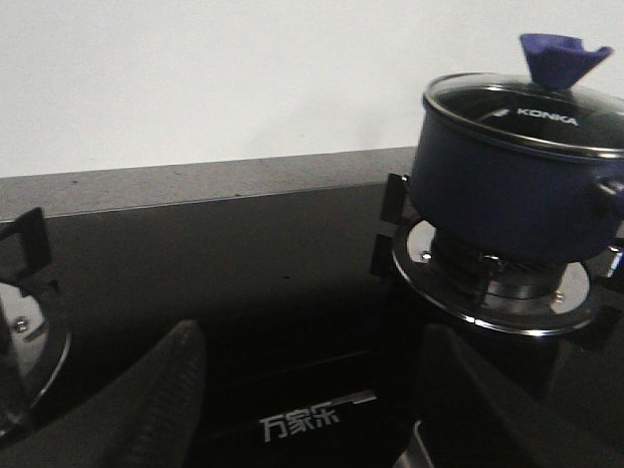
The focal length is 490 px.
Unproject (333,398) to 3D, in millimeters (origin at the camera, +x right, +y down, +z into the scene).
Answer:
(13, 102, 312)

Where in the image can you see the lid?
(532, 114)

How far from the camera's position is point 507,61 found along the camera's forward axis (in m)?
0.638

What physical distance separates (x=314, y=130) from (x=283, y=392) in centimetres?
36.0

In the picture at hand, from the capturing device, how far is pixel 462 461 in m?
0.088

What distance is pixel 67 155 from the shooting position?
0.510m

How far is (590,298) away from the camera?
0.391 m

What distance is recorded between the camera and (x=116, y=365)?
323 millimetres

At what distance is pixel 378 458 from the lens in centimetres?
28.1

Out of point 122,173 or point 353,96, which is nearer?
point 122,173

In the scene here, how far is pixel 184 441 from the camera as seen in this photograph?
0.095 metres

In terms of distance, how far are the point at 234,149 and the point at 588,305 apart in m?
0.387

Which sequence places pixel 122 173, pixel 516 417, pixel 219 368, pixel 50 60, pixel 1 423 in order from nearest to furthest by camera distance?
pixel 516 417 < pixel 1 423 < pixel 219 368 < pixel 50 60 < pixel 122 173

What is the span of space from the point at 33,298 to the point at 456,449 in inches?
13.35

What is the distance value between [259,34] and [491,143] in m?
0.305

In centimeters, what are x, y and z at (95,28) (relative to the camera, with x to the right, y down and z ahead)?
(-19.8, -18.9, 45.4)

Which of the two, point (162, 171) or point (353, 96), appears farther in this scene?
point (353, 96)

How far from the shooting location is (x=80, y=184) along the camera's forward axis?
0.504 metres
